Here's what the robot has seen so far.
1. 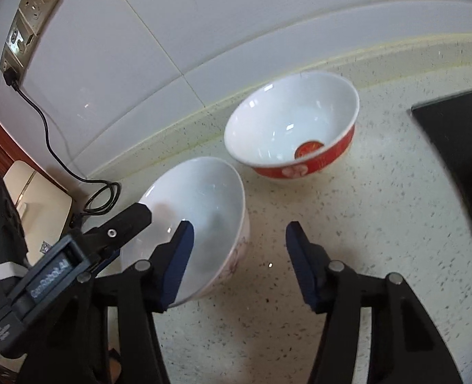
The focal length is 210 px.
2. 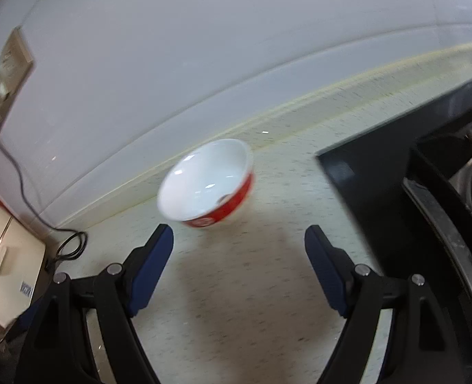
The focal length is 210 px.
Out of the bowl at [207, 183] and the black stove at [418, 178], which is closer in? The black stove
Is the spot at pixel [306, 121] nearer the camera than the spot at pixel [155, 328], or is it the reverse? The spot at pixel [155, 328]
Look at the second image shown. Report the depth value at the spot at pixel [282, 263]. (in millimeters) Roughly 185 millimetres
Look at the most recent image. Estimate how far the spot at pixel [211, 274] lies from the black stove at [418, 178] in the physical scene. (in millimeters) Roughly 218 millimetres
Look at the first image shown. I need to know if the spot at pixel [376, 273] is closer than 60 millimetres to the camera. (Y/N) N
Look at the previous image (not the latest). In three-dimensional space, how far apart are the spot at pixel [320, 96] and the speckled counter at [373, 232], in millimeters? Roughly 128 millimetres
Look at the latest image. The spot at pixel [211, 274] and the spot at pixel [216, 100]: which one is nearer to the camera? The spot at pixel [211, 274]
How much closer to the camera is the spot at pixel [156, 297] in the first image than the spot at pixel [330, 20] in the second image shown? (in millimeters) 134 millimetres
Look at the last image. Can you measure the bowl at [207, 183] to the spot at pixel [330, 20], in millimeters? Roughly 285 millimetres
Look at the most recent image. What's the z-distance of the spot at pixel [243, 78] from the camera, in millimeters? Roughly 255 millimetres
